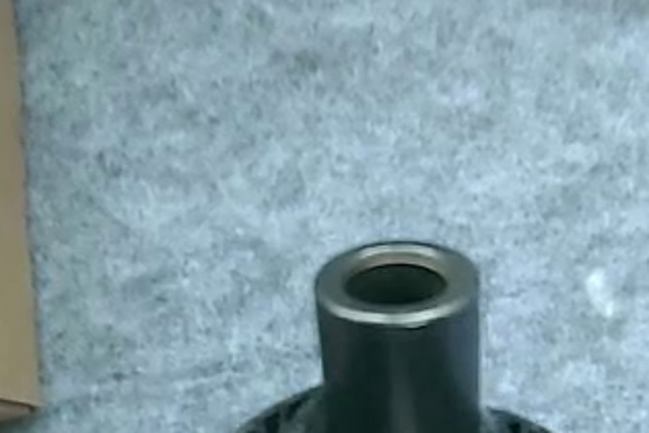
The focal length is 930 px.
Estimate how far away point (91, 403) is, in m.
0.186
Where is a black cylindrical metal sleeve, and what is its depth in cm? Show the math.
Pixel: (398, 283)
Opposite edges: (324, 407), (478, 399)
Span in pixels = √((478 − 324)² + (407 − 399)²) = 154 px
True span ≈ 1.8 cm
Distance = focal length × true span ÷ span in pixels = 930 × 1.8 ÷ 154 = 10.9 cm
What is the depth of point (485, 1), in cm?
19.6
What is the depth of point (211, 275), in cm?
18.9
